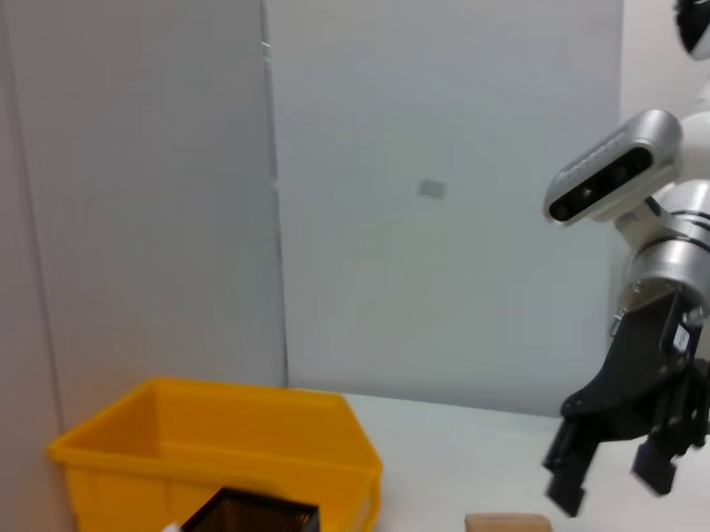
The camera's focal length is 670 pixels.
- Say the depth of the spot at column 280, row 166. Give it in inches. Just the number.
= 33.2
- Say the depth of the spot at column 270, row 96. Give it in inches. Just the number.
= 32.4
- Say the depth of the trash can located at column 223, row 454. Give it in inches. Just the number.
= 23.8
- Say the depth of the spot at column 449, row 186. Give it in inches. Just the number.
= 31.3
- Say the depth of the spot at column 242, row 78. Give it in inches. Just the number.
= 30.1
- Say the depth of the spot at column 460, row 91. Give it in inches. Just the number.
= 30.0
